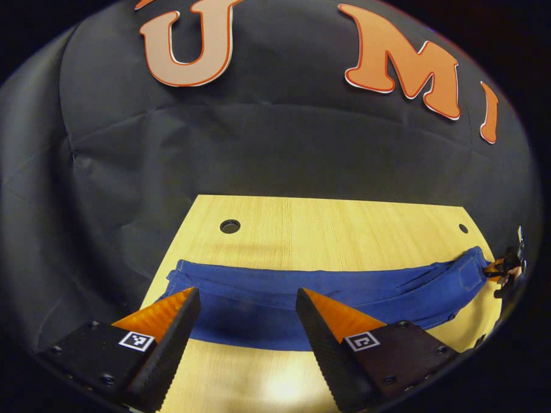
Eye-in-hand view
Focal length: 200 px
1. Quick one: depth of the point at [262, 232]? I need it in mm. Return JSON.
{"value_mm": 517}
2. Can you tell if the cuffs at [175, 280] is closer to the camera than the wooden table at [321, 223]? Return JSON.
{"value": true}
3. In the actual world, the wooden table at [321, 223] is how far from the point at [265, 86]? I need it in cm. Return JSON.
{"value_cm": 43.5}
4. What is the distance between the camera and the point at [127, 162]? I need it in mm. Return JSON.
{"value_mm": 455}
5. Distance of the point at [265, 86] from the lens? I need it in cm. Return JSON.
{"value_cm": 35.6}
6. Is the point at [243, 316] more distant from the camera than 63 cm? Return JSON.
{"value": false}
